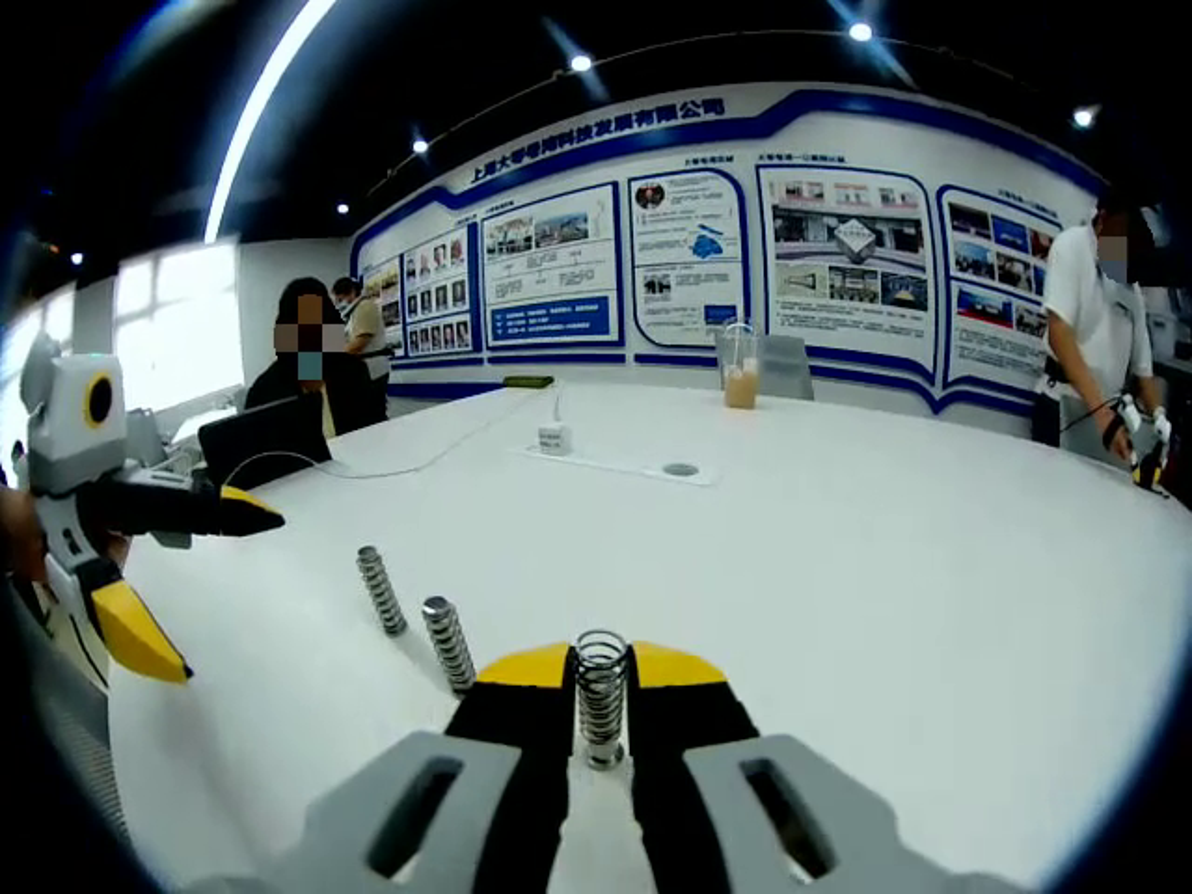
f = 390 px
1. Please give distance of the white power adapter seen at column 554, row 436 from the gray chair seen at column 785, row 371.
140.8cm
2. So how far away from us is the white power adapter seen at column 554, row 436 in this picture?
49.7cm
